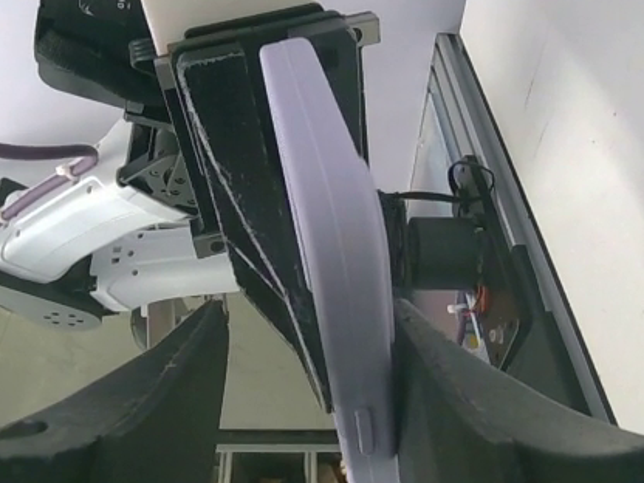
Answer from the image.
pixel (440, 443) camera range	0.09m
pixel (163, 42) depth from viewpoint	0.21m
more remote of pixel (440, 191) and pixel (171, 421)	Pixel (440, 191)
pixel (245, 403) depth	2.75m
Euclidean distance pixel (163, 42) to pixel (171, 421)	0.16m
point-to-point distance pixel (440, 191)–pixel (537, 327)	0.32m
